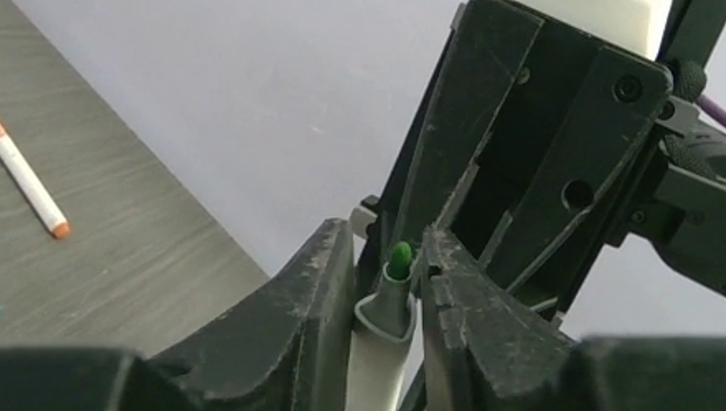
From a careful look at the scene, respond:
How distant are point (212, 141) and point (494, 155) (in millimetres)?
553

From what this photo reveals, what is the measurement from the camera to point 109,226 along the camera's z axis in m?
0.583

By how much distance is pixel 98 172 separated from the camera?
0.623 m

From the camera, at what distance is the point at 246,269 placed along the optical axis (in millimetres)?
694

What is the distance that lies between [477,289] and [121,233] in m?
0.527

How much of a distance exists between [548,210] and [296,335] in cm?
11.5

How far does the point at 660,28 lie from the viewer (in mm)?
213

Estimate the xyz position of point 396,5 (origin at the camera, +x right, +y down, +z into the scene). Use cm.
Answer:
(3.2, -18.8, 65.9)

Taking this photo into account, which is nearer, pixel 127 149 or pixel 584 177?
pixel 584 177

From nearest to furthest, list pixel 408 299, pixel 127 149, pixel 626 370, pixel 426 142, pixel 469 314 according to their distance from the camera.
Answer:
pixel 626 370
pixel 469 314
pixel 408 299
pixel 426 142
pixel 127 149

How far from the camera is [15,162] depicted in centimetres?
53.8

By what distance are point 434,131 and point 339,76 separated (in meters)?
0.499

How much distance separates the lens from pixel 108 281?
539 mm

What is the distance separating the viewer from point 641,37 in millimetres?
203

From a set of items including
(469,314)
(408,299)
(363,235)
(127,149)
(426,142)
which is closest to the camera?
(469,314)

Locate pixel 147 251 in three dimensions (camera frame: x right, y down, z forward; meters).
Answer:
(-0.176, 0.037, 0.600)

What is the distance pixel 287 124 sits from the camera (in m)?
0.705

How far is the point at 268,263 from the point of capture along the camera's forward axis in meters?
0.723

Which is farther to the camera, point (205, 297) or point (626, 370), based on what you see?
point (205, 297)

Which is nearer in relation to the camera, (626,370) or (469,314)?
(626,370)

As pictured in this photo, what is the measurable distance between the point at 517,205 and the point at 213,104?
55.7 centimetres

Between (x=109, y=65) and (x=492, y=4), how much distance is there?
61.4 cm

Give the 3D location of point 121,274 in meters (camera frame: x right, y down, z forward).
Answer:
(-0.183, 0.052, 0.555)
